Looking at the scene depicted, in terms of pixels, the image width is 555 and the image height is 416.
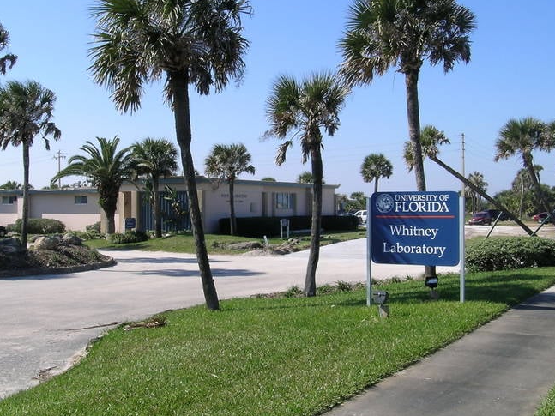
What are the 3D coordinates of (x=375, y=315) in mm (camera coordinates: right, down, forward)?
(1505, 1649, 10740)

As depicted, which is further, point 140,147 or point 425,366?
point 140,147

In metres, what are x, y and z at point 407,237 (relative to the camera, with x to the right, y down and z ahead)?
(2.34, 0.52, 12.47)

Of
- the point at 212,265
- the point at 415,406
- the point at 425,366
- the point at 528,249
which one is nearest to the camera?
the point at 415,406

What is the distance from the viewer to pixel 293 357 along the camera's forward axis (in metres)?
7.89

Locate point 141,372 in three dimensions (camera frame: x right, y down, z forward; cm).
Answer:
(-144, 175, 735)

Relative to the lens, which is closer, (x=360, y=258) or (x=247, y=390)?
(x=247, y=390)

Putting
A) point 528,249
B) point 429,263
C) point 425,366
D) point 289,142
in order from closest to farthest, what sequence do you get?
1. point 425,366
2. point 429,263
3. point 289,142
4. point 528,249

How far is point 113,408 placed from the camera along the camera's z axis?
593cm

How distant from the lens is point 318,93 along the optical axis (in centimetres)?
1422

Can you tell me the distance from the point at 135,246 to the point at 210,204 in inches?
296

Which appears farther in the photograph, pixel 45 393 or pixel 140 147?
pixel 140 147

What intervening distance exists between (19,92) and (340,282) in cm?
1883

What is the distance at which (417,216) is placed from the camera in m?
12.4

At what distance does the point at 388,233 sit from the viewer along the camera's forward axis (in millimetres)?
12621

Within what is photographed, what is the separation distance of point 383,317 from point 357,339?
1676 mm

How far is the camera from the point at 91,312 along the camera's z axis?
1410cm

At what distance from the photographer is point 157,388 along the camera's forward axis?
21.6 ft

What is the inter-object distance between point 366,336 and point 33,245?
21.1m

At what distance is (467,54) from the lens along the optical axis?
52.8 ft

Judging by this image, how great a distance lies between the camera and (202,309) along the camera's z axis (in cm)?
1311

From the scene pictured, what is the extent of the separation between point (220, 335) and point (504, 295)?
595 cm

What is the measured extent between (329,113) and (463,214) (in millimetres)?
3765
